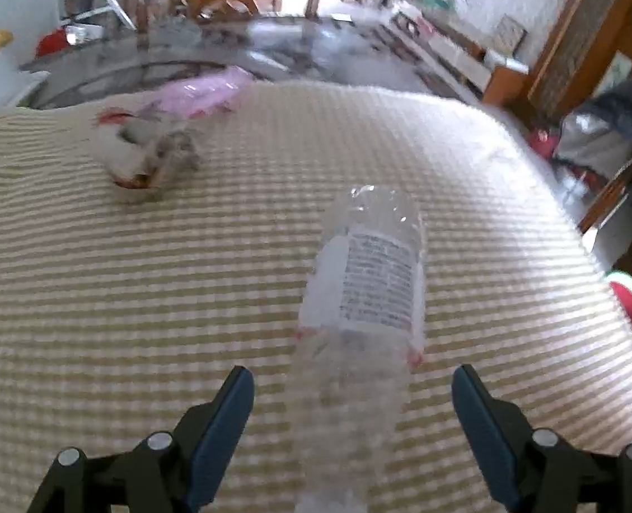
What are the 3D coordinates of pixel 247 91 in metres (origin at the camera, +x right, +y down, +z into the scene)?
(-0.077, -0.178, 0.338)

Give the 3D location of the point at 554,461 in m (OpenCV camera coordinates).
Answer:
(0.054, 0.047, 0.054)

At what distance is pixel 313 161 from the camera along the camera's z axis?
27.5 centimetres

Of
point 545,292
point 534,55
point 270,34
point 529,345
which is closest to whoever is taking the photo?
point 529,345

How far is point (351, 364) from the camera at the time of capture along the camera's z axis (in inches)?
5.25

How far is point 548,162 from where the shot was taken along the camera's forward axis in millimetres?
1799

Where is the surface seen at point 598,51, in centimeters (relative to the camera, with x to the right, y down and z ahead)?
(173.9, -139.8, 134.8)

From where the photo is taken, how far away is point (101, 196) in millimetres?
230

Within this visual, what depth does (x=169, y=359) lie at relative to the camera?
0.167 m

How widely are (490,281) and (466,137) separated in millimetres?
194

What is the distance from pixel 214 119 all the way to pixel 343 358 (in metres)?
0.262

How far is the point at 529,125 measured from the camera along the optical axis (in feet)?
6.727

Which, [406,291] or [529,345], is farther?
[529,345]

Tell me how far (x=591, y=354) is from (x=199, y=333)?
27.6 cm

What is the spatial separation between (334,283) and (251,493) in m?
0.108

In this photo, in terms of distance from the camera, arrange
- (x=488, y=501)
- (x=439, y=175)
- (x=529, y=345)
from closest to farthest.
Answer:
(x=488, y=501) < (x=529, y=345) < (x=439, y=175)

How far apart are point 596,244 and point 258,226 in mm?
816

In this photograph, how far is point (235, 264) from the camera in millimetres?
208

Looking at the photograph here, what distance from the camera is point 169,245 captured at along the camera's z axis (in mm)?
211

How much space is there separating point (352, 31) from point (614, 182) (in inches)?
23.22

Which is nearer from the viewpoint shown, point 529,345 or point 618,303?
point 529,345

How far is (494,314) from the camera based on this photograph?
0.679 ft
